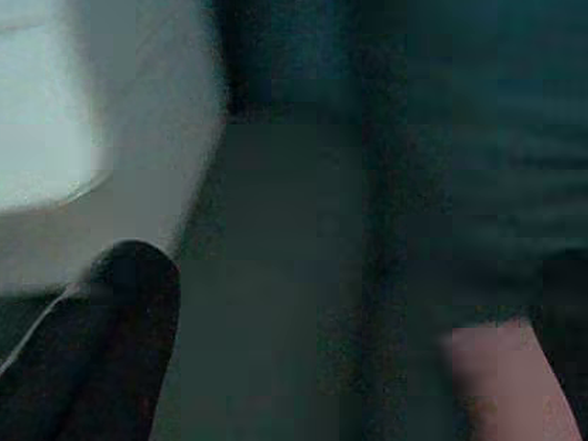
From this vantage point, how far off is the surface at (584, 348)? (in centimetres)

It's 8.2 centimetres away.

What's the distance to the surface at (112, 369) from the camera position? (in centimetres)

Depth: 7.1 centimetres.

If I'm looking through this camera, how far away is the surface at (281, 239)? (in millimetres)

About 453 millimetres.

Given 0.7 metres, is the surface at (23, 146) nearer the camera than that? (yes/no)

yes

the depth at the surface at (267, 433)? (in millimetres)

Depth: 328 millimetres.

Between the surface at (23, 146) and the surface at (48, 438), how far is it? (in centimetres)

23.7 centimetres

